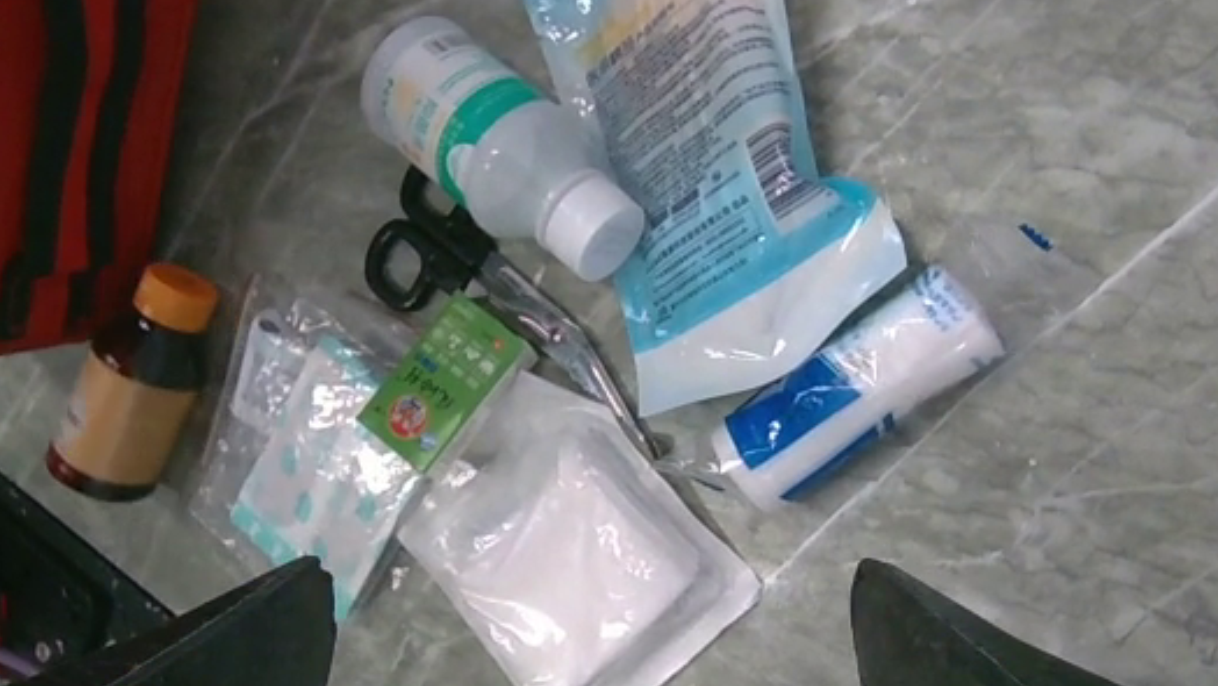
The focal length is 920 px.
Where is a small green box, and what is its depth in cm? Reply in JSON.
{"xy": [431, 377], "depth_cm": 31.7}
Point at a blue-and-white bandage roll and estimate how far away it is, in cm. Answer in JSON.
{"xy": [861, 377], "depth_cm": 24.9}
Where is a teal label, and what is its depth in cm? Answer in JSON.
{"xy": [473, 117], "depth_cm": 28.2}
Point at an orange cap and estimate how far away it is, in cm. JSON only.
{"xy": [175, 298], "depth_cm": 36.9}
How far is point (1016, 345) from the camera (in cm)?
25.6
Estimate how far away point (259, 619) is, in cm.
11.8
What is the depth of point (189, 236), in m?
0.401
